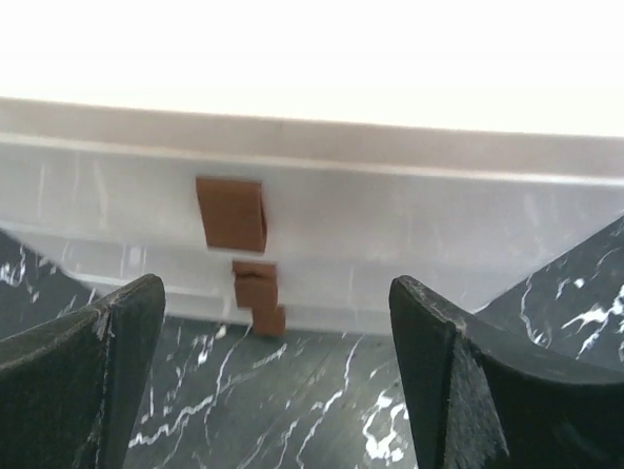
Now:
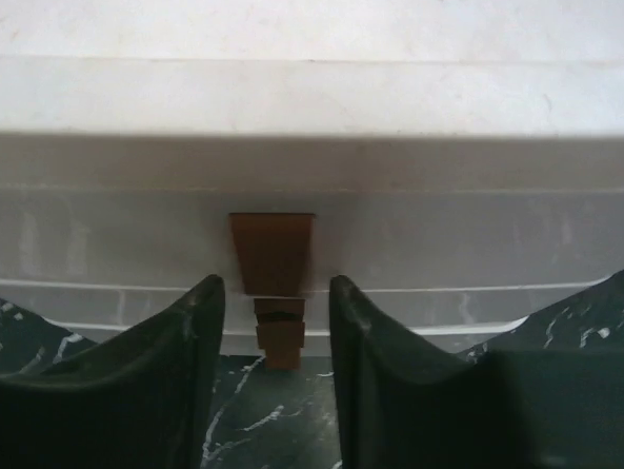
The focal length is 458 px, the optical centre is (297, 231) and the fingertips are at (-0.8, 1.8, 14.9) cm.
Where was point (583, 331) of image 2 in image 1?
[560, 282]
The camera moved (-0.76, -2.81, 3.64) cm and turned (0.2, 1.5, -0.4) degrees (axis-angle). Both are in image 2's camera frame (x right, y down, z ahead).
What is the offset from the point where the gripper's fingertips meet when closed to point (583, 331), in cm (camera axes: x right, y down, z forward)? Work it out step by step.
Same point in image 1: (560, 282)
Lens distortion: small
Without the rotation = (560, 282) rotated by (-0.2, -1.5, 0.4) degrees = (544, 285)
Parallax in y = 285 - 331 = -46 px
Pixels from centre = 285 - 231 = 54 px
Depth = (focal length · move down - pixels from centre · move ahead) / parallax = (458 · (-2.81) - 54 · 3.64) / (-46) = (-1286.98 - 196.56) / (-46) = -1483.54 / (-46) = 32.3 cm
Right of the camera ≈ 20.4 cm
Down from the camera ≈ 7.2 cm
From the fingertips = (right, down, depth) - fingertips = (20.4, 7.2, 32.3) - (-0.8, 1.8, 14.9) = (21.2, 5.4, 17.4) cm
Would the fingertips close on that exact spot? no
